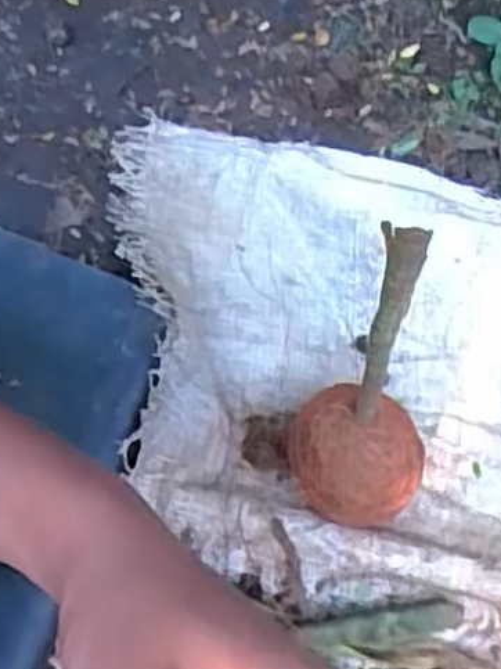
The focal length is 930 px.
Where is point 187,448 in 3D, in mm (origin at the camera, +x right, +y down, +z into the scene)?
(-37, 63, 548)

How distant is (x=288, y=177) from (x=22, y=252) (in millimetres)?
195

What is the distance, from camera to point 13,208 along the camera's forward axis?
0.604 metres

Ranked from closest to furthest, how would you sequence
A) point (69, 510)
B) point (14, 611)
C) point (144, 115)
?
point (69, 510), point (14, 611), point (144, 115)

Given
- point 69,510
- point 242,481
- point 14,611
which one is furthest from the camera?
point 242,481

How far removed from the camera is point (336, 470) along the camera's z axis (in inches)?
20.42

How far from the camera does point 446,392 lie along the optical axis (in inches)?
24.25

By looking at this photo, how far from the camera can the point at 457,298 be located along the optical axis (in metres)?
0.627

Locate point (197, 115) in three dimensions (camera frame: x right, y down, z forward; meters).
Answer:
(-0.038, -0.157, 0.654)

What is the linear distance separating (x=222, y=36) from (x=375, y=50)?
0.117 metres

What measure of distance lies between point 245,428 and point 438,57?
0.320 m

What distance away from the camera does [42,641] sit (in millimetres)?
511

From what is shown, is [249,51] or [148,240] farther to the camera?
[249,51]

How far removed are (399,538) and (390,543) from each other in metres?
0.012

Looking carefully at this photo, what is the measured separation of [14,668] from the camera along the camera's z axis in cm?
50.0

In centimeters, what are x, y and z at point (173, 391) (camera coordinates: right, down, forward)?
(-4.4, 3.1, 53.4)

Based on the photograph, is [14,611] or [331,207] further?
[331,207]

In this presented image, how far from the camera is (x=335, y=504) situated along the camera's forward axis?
52.8 centimetres

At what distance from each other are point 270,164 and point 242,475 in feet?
0.698

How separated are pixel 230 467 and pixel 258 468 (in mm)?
17

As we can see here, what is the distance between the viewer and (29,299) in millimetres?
552

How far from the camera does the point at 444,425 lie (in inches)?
23.93
